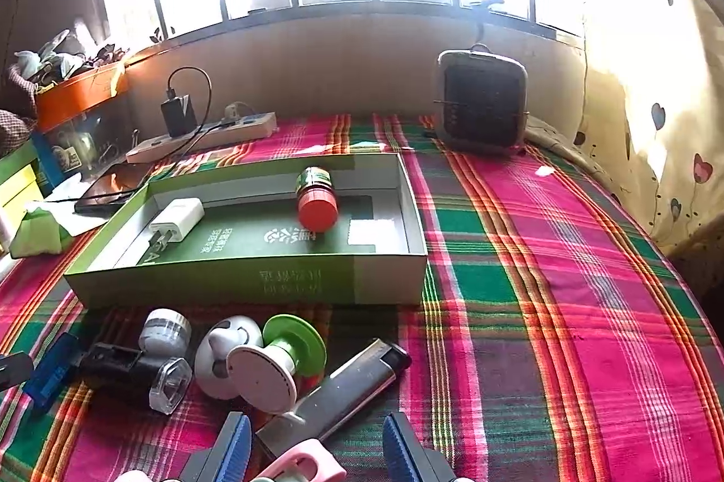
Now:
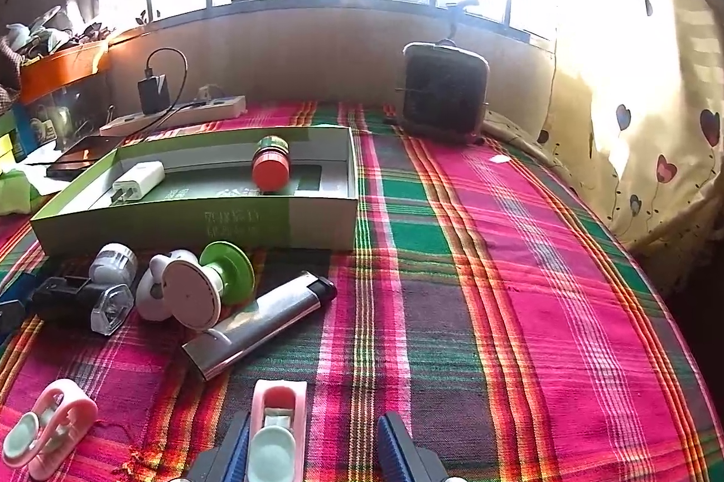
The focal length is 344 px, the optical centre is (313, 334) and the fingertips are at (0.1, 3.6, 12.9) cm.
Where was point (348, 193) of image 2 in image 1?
[405, 233]
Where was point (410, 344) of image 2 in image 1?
[486, 414]
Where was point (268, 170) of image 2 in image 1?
[319, 211]
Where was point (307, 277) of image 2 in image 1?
[378, 345]
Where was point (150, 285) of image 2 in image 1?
[212, 361]
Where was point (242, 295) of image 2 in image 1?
[313, 370]
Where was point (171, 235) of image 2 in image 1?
[223, 291]
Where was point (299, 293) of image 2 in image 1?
[373, 367]
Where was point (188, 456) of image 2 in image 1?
out of view
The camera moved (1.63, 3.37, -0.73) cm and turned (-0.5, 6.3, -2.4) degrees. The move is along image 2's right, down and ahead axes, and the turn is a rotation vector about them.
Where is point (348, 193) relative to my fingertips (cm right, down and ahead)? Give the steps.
Match in image 1: (405, 233)
Lens distortion: too large to triangulate
Depth ≈ 23.5 cm
Right of the camera ≈ 2.5 cm
Down from the camera ≈ -10.3 cm
Offset = (right, down, depth) - fingertips = (2.5, -10.3, 23.5) - (0.1, 3.6, 12.9) = (2.4, -13.9, 10.6) cm
Between the fingers? no
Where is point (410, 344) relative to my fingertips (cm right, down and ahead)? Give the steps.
Match in image 1: (486, 414)
Lens distortion: too large to triangulate
Depth ≈ 15.5 cm
Right of the camera = (x - centre x) * depth / focal length = (410 - 313) * 15.5 / 344 = 4.4 cm
Down from the camera = (y - centre y) * depth / focal length = (344 - 334) * 15.5 / 344 = 0.5 cm
Offset = (right, down, depth) - fingertips = (4.4, 0.5, 15.5) - (0.1, 3.6, 12.9) = (4.3, -3.1, 2.6) cm
Between the fingers? no
